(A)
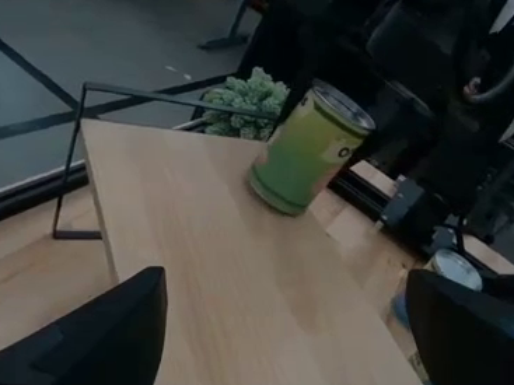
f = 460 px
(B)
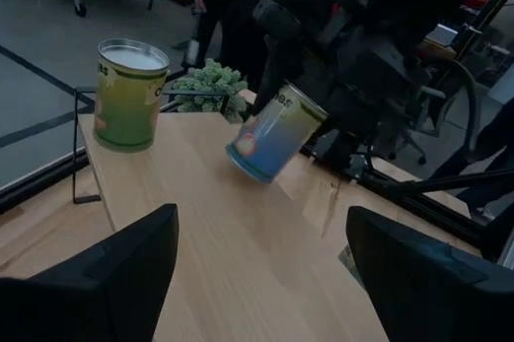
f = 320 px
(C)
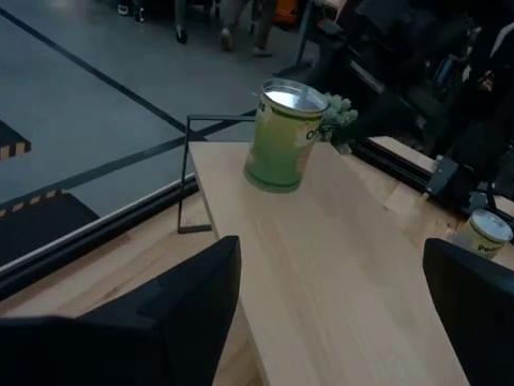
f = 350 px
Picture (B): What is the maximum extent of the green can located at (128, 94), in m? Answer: 0.114 m
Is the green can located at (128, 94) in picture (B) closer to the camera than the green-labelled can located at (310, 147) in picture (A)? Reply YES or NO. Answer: YES
